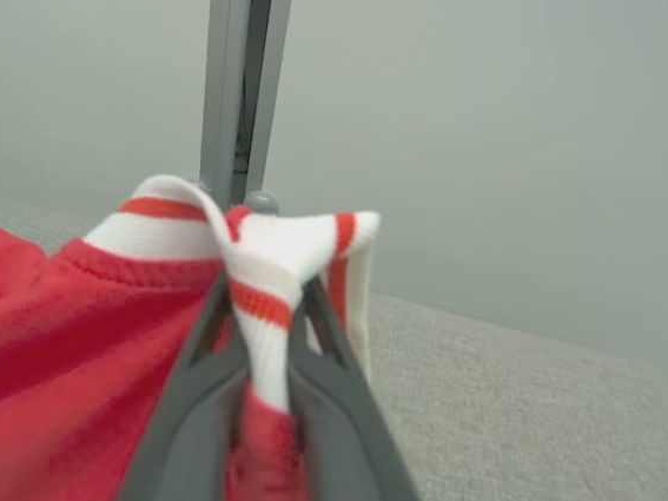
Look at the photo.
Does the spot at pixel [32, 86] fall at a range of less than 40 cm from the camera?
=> Nope
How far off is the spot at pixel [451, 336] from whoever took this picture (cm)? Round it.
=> Approx. 33 cm
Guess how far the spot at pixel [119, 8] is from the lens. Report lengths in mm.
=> Approx. 521 mm
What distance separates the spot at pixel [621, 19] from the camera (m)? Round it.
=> Approx. 0.49 m
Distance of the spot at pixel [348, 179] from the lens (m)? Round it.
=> Approx. 0.60 m
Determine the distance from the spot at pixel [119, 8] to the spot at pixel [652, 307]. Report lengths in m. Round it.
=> Approx. 0.60 m
